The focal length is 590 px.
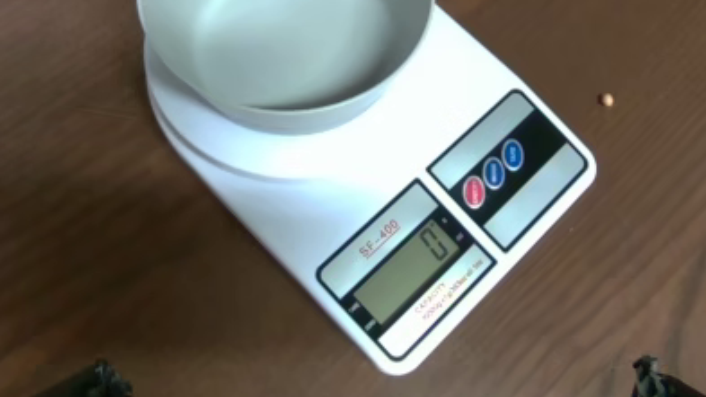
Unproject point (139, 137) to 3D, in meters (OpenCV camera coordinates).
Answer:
(-0.109, -0.031, 0.305)

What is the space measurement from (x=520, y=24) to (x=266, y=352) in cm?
22.9

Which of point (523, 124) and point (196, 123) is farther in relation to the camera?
point (523, 124)

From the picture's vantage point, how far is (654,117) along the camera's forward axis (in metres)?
0.317

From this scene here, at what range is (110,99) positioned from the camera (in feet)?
1.022

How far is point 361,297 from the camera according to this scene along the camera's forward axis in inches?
10.30

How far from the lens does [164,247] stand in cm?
28.6

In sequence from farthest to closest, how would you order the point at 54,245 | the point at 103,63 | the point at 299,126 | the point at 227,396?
the point at 103,63 → the point at 54,245 → the point at 227,396 → the point at 299,126

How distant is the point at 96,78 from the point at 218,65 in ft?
0.282

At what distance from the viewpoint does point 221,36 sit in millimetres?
277

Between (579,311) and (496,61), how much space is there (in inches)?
5.26

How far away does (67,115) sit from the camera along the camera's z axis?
1.010 ft

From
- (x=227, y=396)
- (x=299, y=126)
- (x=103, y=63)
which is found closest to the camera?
(x=299, y=126)

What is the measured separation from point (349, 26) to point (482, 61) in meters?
0.072

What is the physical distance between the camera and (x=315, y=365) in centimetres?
27.0

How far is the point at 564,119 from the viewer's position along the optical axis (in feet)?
1.034

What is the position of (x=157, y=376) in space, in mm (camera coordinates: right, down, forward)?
(-88, 80, 267)

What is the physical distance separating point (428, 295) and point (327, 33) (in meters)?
0.133

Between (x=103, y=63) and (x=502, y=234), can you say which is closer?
(x=502, y=234)

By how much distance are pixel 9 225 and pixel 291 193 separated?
13.8 centimetres

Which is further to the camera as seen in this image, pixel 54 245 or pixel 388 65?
pixel 54 245

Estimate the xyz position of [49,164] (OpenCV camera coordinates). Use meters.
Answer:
(-0.151, -0.017, 0.299)

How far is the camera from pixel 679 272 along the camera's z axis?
0.288m
